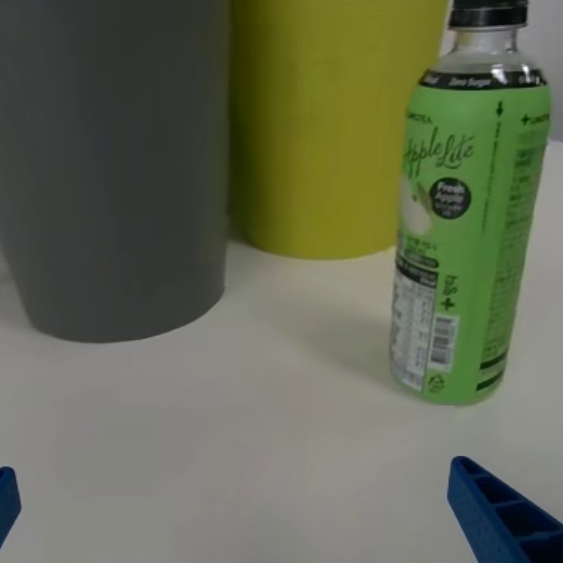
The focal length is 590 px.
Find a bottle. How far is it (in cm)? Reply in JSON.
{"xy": [477, 137], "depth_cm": 24.8}
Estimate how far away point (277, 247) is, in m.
0.510
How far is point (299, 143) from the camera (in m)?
0.448
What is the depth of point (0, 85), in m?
0.301
